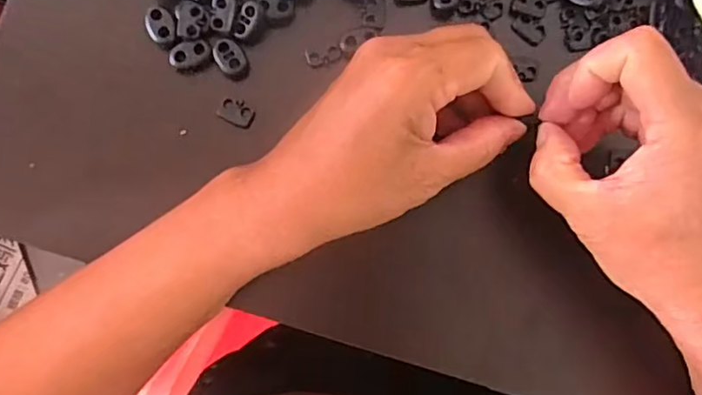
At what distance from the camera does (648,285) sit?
248mm

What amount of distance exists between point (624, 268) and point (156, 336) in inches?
7.82

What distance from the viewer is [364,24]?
31.6 cm

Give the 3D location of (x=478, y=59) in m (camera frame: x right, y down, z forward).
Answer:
(0.052, -0.056, 0.242)

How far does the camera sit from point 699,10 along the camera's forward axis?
1.004ft

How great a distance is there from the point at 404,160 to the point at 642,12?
0.567 feet

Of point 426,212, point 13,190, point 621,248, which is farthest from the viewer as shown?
point 426,212

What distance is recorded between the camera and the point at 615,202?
0.245 meters

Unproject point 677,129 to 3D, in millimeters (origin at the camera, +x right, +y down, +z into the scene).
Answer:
(122, -26, 224)

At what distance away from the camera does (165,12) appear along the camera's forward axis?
1.012 feet

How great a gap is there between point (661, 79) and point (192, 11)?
221mm

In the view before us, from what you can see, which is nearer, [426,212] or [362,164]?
[362,164]

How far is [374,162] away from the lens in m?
0.246

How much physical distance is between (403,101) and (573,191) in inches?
3.33

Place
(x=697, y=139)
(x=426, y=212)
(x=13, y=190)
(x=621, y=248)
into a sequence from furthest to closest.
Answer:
(x=426, y=212) → (x=13, y=190) → (x=621, y=248) → (x=697, y=139)

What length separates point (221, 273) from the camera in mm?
253

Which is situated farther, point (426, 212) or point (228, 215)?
point (426, 212)

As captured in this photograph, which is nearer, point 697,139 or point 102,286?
point 697,139

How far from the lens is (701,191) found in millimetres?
227

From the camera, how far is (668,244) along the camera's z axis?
23.7 centimetres

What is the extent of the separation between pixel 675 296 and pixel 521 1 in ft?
0.557

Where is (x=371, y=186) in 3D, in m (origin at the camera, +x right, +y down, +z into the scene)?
(0.008, -0.005, 0.251)

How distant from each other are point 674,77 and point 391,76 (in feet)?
0.350
